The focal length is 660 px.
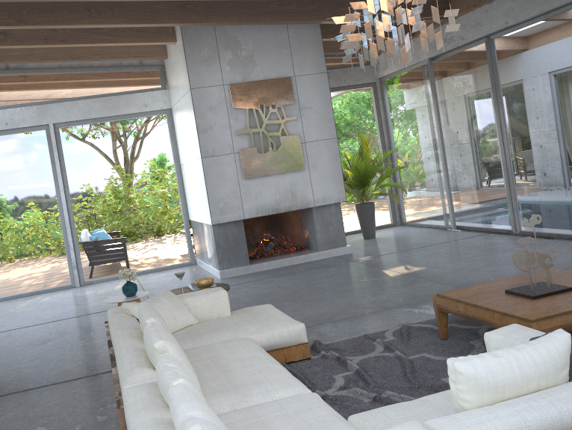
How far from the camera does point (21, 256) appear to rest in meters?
10.5

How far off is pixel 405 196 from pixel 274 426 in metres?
9.44

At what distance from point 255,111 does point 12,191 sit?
13.9 feet

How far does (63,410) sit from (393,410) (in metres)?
2.65

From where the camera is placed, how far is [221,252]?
9409mm

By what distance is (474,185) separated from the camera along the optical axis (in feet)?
32.9

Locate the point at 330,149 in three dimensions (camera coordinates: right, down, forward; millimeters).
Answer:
(649, -954, 9705)

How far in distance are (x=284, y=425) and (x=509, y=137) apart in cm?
707

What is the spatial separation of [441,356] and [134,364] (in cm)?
213

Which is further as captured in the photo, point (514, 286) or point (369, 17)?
point (514, 286)

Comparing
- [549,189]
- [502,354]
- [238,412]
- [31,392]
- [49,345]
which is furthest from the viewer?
[549,189]

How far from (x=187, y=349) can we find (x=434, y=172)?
731 centimetres

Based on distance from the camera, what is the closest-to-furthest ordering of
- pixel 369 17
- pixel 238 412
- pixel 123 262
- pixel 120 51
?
pixel 238 412 → pixel 369 17 → pixel 120 51 → pixel 123 262

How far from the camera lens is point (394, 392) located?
400cm

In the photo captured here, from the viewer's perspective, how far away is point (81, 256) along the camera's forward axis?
10.8 m

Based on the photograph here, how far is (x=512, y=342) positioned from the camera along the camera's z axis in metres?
3.05

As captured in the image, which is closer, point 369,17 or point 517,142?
point 369,17

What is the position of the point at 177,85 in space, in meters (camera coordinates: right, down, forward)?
(-1.68, -1.99, 10.09)

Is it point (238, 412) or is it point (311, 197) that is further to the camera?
point (311, 197)

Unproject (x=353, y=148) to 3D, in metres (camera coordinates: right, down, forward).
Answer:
(1.23, -1.22, 12.13)

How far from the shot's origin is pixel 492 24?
871 cm

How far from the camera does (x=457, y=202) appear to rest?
10572 mm

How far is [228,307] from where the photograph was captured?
5470 mm
